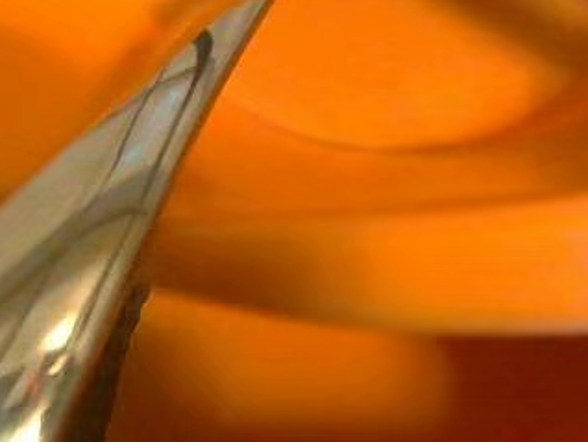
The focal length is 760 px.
Prompt: how far away is the spot at x=413, y=65 from the camera in this shot
Response: about 13.3 centimetres

Prompt: What's the 3D distance the shiny fork handle at pixel x=43, y=322 to the spot at x=222, y=161?
Response: about 5.0 centimetres

Prompt: Check if the spot at x=550, y=106 is closer to camera than the shiny fork handle at pixel x=43, y=322.
Response: nope

Prompt: Distance to the spot at x=278, y=411 exceeds distance to the spot at x=74, y=208 by how much?
Response: about 5.0 centimetres

